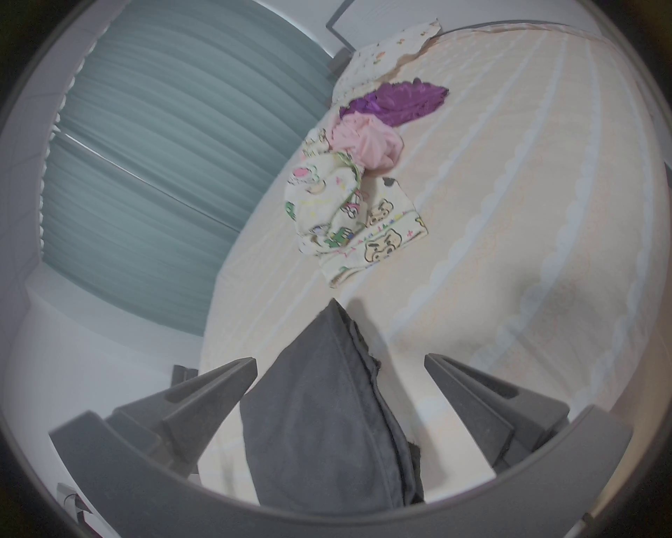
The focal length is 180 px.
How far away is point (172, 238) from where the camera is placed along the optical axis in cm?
132.1

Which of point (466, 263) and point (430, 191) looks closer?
point (466, 263)

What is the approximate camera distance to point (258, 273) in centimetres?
50.4

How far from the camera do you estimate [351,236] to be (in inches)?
9.97

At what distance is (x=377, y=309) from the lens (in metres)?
0.186

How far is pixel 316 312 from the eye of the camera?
0.253 metres

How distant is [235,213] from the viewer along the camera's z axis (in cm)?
143.9

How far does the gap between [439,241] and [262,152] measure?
1.577 metres

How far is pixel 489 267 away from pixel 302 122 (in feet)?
5.477

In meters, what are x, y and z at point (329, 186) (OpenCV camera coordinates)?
(-0.008, -0.111, 0.231)

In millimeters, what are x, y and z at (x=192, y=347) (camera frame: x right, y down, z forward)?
(-1816, 991, 1827)

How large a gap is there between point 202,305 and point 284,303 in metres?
2.138

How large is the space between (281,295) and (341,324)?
0.216 m

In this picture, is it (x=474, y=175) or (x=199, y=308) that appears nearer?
(x=474, y=175)

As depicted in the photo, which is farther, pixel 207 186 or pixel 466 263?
pixel 207 186

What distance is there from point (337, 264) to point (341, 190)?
99 mm

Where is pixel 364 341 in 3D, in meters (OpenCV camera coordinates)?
(0.030, 0.074, 0.178)

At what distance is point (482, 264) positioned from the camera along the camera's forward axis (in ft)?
0.408

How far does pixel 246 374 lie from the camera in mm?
78

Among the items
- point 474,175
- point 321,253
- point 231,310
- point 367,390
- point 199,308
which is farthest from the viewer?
point 199,308

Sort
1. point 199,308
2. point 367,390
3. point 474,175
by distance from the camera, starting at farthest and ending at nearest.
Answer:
point 199,308 → point 474,175 → point 367,390

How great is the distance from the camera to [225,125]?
1.016 meters

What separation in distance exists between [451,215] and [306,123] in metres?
1.606
